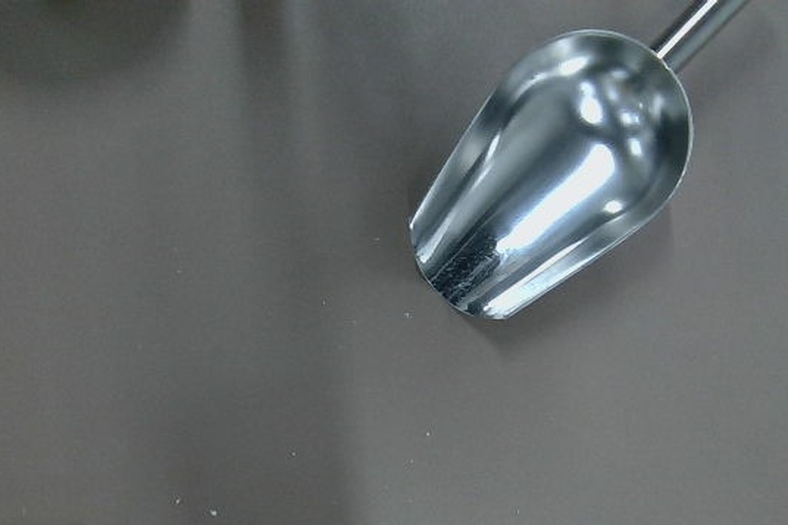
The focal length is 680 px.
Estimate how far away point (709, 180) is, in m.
0.358
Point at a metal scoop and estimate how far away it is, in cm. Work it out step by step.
Pixel: (556, 177)
Endpoints: (505, 78), (663, 205)
Span in the image = sqrt((663 - 505)**2 + (205 - 78)**2) = 203 px
Actual span ~ 9.7 cm
Distance from the camera = focal length * actual span / span in the image = 680 * 9.7 / 203 = 32.5 cm
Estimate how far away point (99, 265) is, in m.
0.359
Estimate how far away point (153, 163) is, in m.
0.360
